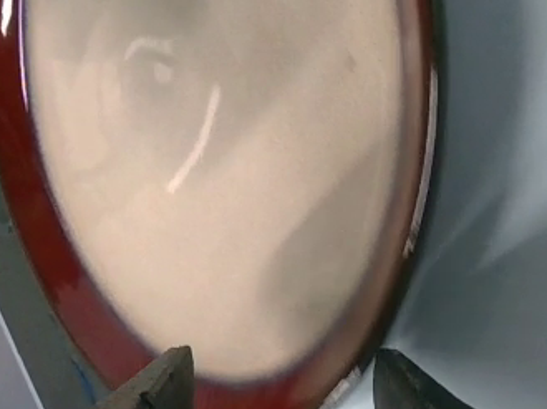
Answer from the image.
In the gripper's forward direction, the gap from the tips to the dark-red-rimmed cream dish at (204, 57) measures 7 cm.
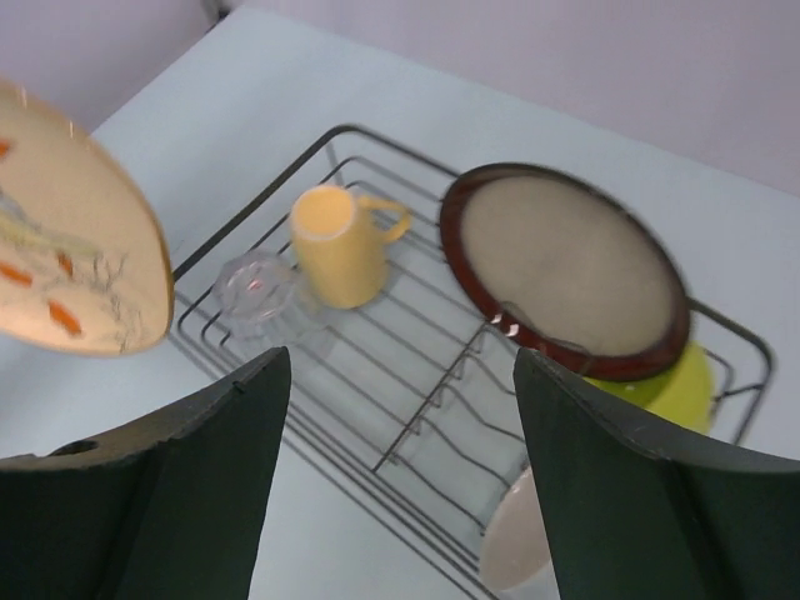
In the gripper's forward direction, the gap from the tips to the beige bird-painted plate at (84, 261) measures 12 cm.
